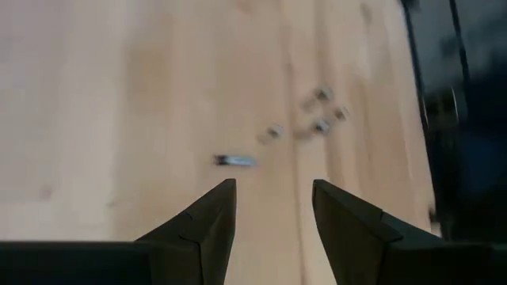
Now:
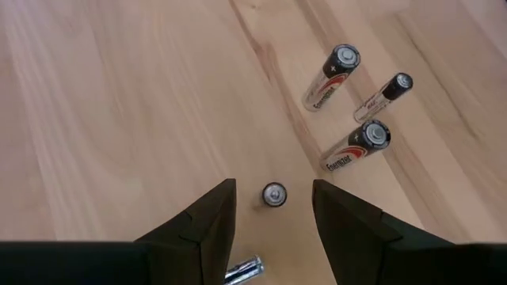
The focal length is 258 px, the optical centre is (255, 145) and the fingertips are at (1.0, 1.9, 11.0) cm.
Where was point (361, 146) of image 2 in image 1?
[317, 129]
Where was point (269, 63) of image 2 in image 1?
[291, 78]
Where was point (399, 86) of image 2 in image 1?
[341, 113]
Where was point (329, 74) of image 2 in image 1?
[317, 96]
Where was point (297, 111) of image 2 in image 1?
[294, 107]
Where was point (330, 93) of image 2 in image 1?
[314, 103]
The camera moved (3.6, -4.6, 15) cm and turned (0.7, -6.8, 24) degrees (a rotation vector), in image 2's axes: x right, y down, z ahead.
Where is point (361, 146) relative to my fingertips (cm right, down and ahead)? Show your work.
Same point in image 1: (317, 129)
Lens distortion: small
Corrected for the turn = (317, 129) rotated by (-0.7, 6.8, -24) degrees = (338, 101)
Shift in y = 101 - 146 = -45 px
Pixels from centre = 101 - 145 = -44 px
Depth = (focal length * move down - pixels from centre * move ahead) / shift = (258 * (-4.6) - (-44) * 15) / (-45) = (-1186.8 - (-660)) / (-45) = -526.8 / (-45) = 11.7 cm
Right of the camera = (x - centre x) * depth / focal length = (361 - 255) * 11.7 / 258 = 4.8 cm
Down from the camera = (y - centre y) * depth / focal length = (146 - 145) * 11.7 / 258 = 0.0 cm
From the fingertips = (right, down, depth) - fingertips = (4.8, 0.0, 11.7) - (1.0, 1.9, 11.0) = (3.8, -1.9, 0.7) cm
Between the fingers? maybe
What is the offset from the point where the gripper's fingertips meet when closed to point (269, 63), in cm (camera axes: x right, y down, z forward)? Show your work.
Same point in image 1: (291, 78)
Lens distortion: small
Corrected for the turn = (291, 78) rotated by (-0.7, 6.8, -24) degrees = (291, 65)
Shift in x = 291 - 269 = 22 px
Pixels from centre = 291 - 255 = 36 px
Depth = (focal length * move right - pixels from centre * move ahead) / shift = (258 * 3.6 - 36 * 15) / 22 = (928.8 - 540) / 22 = 388.8 / 22 = 17.7 cm
Right of the camera = (x - centre x) * depth / focal length = (269 - 255) * 17.7 / 258 = 1.0 cm
Down from the camera = (y - centre y) * depth / focal length = (63 - 145) * 17.7 / 258 = -5.6 cm
From the fingertips = (right, down, depth) - fingertips = (1.0, -5.6, 17.7) - (1.0, 1.9, 11.0) = (0.0, -7.5, 6.7) cm
Between the fingers? no
